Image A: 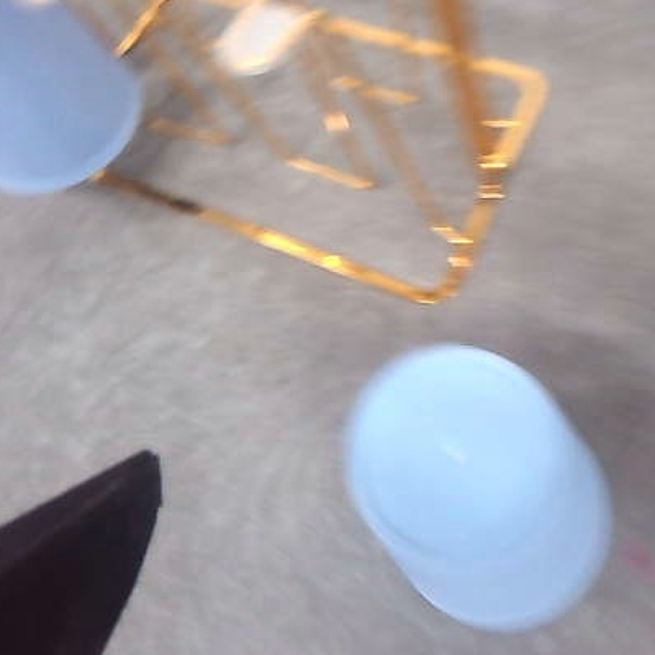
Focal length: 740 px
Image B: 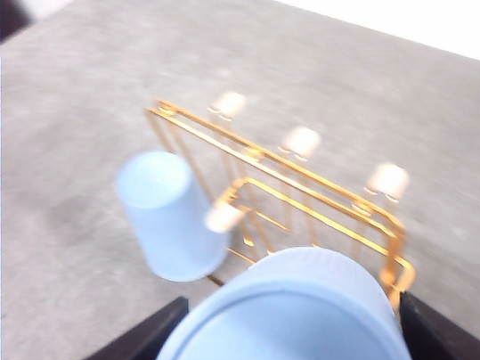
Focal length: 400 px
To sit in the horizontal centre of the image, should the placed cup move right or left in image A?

left

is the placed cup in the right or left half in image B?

left

